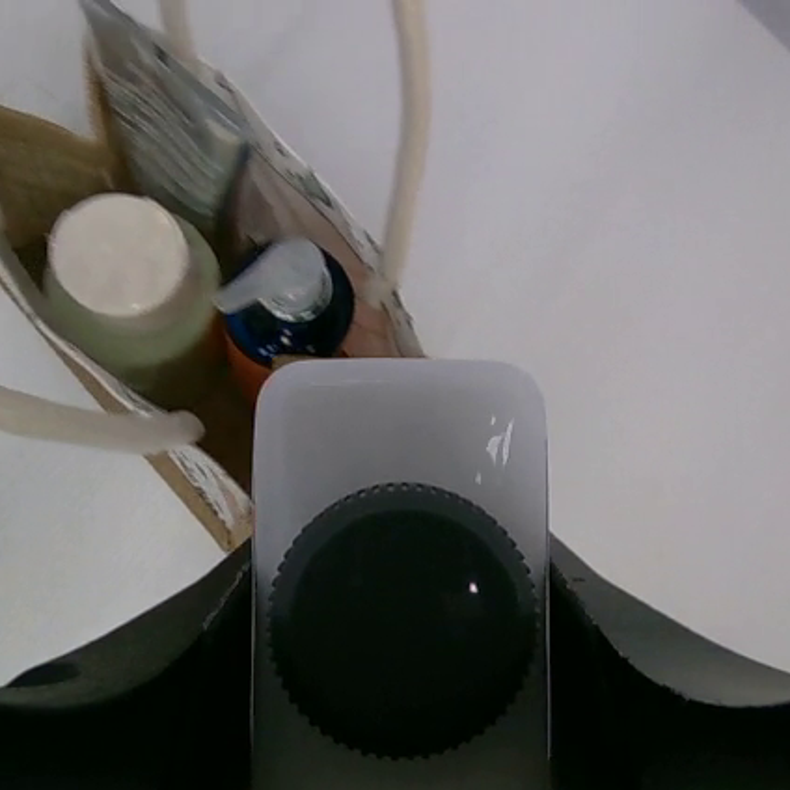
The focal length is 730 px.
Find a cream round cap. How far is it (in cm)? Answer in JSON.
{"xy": [118, 246], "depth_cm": 27.0}
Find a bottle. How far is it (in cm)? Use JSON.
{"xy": [131, 284], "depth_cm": 27.0}
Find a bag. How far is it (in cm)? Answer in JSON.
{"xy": [19, 168], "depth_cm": 29.3}
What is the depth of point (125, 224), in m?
0.27
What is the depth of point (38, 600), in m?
0.40
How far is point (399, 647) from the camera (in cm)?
9.5
